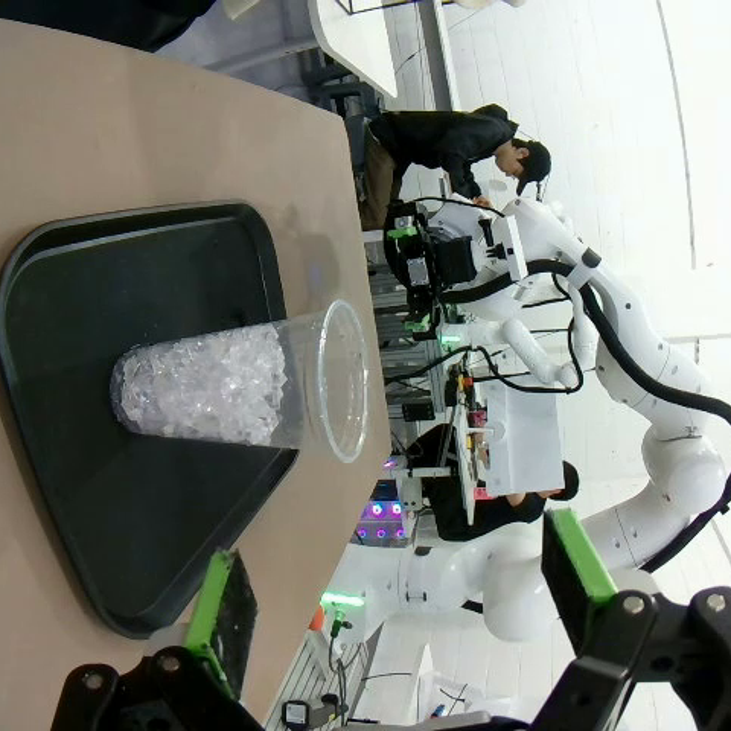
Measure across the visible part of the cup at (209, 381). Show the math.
Real size ≈ 16.6 cm
Edges: (111, 381), (367, 381)
Size in pixels = 367 − 111 = 256 px
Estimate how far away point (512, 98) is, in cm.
346.7
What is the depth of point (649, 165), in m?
3.39
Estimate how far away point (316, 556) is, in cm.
65.1
